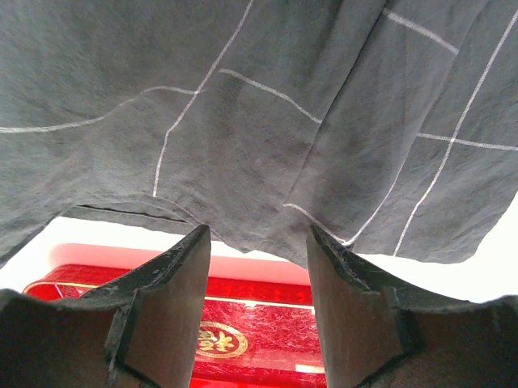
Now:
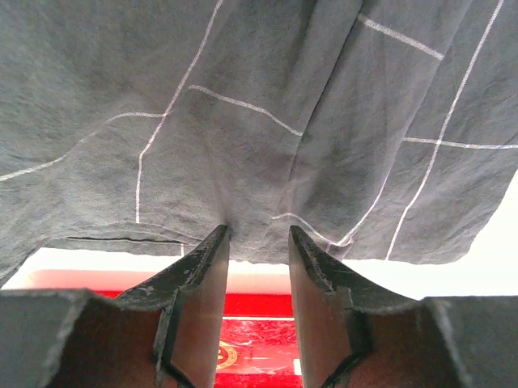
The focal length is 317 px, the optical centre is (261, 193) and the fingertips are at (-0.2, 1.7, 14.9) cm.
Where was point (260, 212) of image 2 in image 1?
[272, 197]
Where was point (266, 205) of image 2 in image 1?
[279, 190]
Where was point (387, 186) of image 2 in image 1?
[399, 180]
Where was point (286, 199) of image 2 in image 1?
[299, 188]
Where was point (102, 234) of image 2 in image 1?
[121, 205]
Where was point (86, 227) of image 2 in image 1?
[107, 195]
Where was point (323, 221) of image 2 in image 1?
[337, 217]
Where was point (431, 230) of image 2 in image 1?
[440, 228]
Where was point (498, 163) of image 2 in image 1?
[509, 165]
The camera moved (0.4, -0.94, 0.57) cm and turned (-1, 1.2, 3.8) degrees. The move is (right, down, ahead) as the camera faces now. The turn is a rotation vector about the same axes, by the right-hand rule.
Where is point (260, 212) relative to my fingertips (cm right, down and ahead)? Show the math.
Match in image 1: (272, 197)
Lens distortion: small
With the camera's turn undone = (272, 197) rotated by (1, -1.2, -3.8) degrees = (265, 191)
Disparity in y = 191 - 212 = -21 px
Pixels from centre = 191 - 193 = -2 px
Depth = (focal length * move down - pixels from centre * move ahead) / disparity = (317 * (-0.94) - (-2) * 0.57) / (-21) = (-297.98 - (-1.14)) / (-21) = -296.84 / (-21) = 14.1 cm
Right of the camera = (x - centre x) * depth / focal length = (260 - 261) * 14.1 / 317 = 0.0 cm
Down from the camera = (y - centre y) * depth / focal length = (212 - 193) * 14.1 / 317 = 0.8 cm
Offset = (right, down, depth) - fingertips = (0.0, 0.8, 14.1) - (-0.2, 1.7, 14.9) = (0.2, -0.9, -0.8) cm
Would closing now pinch that exact spot? maybe
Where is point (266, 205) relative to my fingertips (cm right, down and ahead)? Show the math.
Match in image 1: (279, 190)
Lens distortion: small
With the camera's turn undone = (279, 190) rotated by (1, -1.2, -3.8) degrees = (272, 184)
Disparity in y = 184 - 205 = -21 px
Pixels from centre = 184 - 193 = -9 px
Depth = (focal length * move down - pixels from centre * move ahead) / disparity = (317 * (-0.94) - (-9) * 0.57) / (-21) = (-297.98 - (-5.13)) / (-21) = -292.85 / (-21) = 13.9 cm
Right of the camera = (x - centre x) * depth / focal length = (266 - 261) * 13.9 / 317 = 0.2 cm
Down from the camera = (y - centre y) * depth / focal length = (205 - 193) * 13.9 / 317 = 0.5 cm
Offset = (right, down, depth) - fingertips = (0.2, 0.5, 13.9) - (-0.2, 1.7, 14.9) = (0.4, -1.2, -1.0) cm
Would closing now pinch that exact spot? maybe
